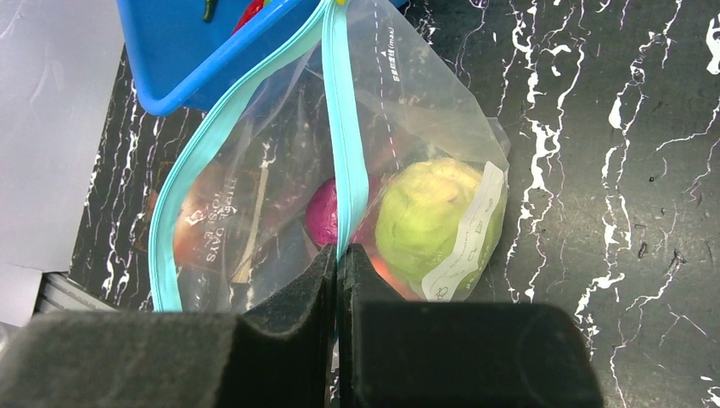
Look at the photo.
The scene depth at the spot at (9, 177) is 58.2 centimeters.
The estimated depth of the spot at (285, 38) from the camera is 36.4 centimeters.
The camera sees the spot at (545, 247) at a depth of 31.7 centimeters.
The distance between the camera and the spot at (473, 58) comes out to 36.7 centimeters.
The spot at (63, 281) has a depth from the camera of 64.4 centimeters.
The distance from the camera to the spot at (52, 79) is 60.2 centimeters.
